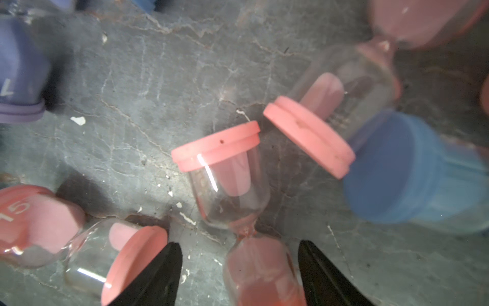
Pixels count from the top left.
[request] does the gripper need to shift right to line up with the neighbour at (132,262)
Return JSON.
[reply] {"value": false}
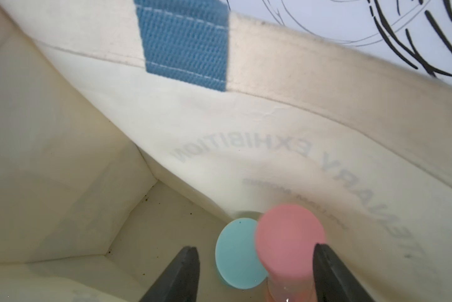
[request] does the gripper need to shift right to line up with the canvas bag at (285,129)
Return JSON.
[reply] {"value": true}
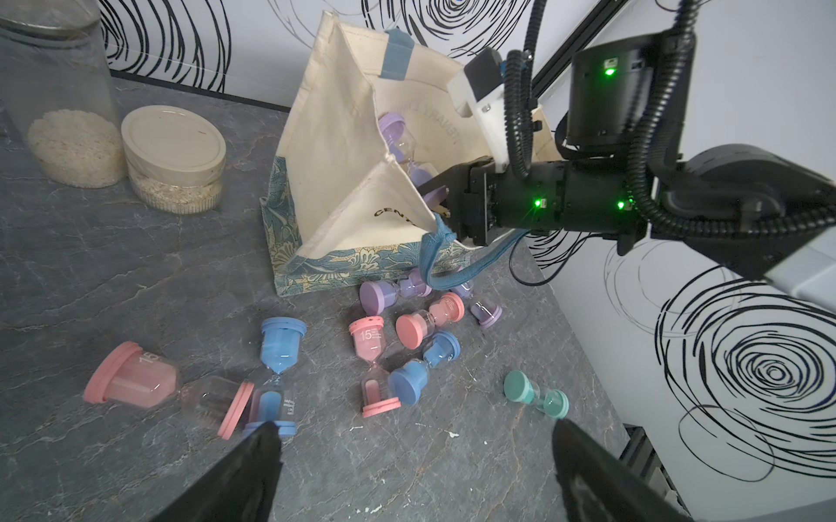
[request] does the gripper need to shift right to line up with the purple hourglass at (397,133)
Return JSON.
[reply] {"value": false}
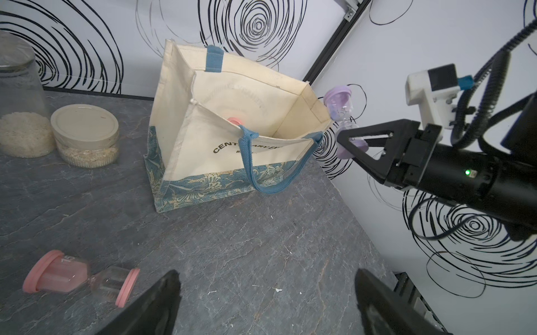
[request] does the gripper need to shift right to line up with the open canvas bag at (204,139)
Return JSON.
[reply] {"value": false}
